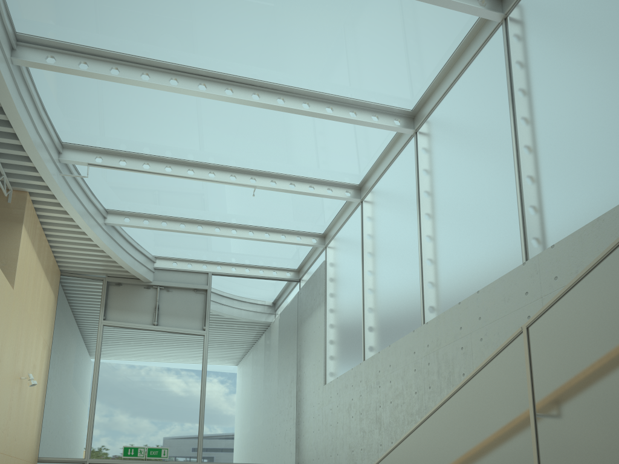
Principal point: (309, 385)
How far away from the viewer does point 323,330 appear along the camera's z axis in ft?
30.6

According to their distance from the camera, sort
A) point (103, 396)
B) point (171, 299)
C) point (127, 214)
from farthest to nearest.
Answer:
point (171, 299)
point (103, 396)
point (127, 214)

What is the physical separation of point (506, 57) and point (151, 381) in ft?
25.1

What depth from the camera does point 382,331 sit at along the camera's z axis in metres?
6.97

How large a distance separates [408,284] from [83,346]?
6378 mm

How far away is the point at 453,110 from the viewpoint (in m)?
5.64

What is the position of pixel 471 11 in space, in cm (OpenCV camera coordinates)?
(151, -349, 479)

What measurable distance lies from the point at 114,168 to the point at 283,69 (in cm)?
274

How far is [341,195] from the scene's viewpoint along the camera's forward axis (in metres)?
7.97

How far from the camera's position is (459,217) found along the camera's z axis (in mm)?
5369

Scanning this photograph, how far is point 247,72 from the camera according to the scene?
18.6ft

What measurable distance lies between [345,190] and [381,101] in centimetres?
186

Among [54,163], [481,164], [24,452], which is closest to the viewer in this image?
[481,164]

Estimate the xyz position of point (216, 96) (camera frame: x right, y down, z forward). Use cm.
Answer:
(-104, -321, 571)

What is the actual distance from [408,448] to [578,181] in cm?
261

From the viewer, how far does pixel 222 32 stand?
516cm

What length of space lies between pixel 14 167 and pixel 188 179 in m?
2.18

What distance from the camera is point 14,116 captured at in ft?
17.8

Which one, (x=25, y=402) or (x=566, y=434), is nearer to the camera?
(x=566, y=434)

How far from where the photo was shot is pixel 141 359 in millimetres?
9895

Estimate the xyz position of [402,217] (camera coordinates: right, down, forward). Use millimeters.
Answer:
(1203, -2178, 6659)

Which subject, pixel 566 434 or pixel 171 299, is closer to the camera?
pixel 566 434
